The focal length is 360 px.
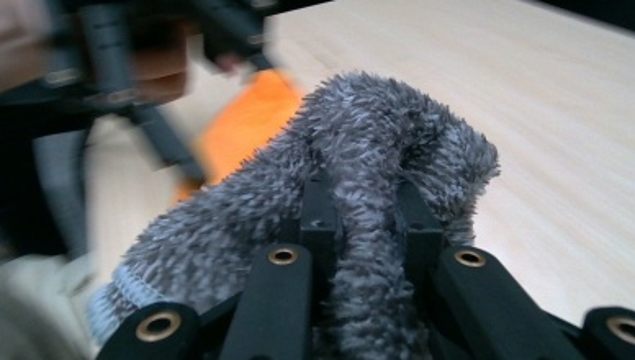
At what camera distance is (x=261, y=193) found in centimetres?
8.4

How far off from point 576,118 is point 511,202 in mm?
133

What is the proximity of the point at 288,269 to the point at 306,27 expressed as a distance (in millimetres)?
485

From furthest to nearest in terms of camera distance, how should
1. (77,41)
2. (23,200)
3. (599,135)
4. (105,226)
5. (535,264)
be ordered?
1. (23,200)
2. (599,135)
3. (105,226)
4. (535,264)
5. (77,41)

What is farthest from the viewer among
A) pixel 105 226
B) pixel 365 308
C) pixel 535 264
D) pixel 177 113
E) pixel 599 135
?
pixel 177 113

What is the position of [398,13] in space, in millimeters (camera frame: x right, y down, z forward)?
(117, -240, 506)

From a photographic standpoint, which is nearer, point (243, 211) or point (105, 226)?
point (243, 211)

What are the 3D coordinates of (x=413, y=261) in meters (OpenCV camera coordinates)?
(0.019, 0.016, 0.072)

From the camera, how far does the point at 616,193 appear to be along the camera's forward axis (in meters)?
0.247

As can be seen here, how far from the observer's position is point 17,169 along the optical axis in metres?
0.375

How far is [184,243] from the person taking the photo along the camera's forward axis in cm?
8.0

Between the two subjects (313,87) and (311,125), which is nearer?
(311,125)

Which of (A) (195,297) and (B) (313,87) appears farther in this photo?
(B) (313,87)

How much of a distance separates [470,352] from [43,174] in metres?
0.478

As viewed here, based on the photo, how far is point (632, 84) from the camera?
34.4 centimetres

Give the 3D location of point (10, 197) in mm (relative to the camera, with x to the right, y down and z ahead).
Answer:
(-333, 19, 386)

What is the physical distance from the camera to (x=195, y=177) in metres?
0.136

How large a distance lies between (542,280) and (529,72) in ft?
0.841

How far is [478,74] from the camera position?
14.72 inches

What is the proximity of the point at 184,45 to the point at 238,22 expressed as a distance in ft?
0.168

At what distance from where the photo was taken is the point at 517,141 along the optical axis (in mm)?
294

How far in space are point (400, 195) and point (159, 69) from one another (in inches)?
6.68

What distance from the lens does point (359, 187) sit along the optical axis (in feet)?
0.256
